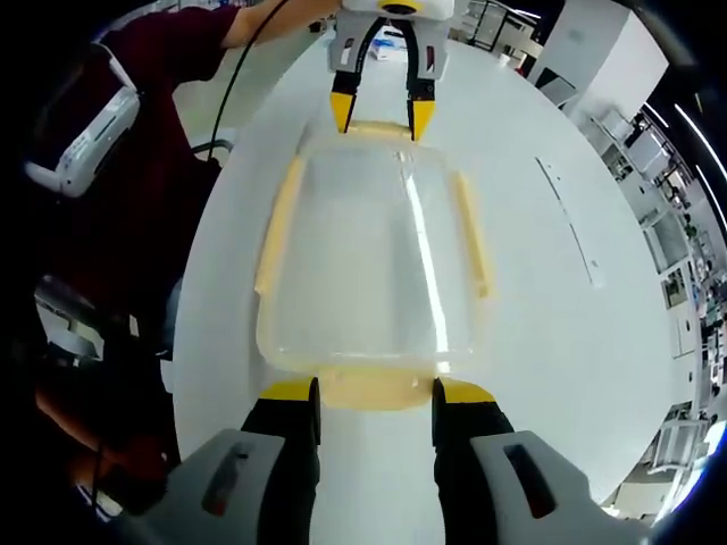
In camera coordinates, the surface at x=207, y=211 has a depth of 23.3 cm.
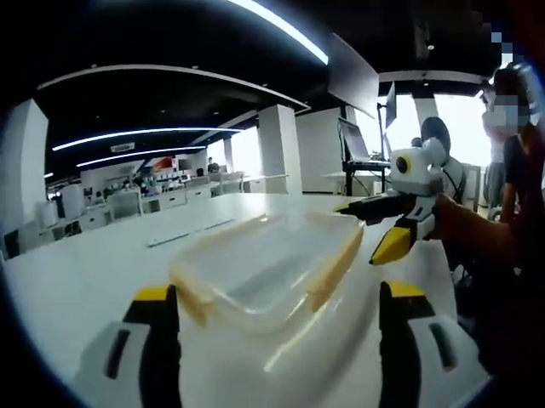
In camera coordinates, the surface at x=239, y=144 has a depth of 574.9 cm.
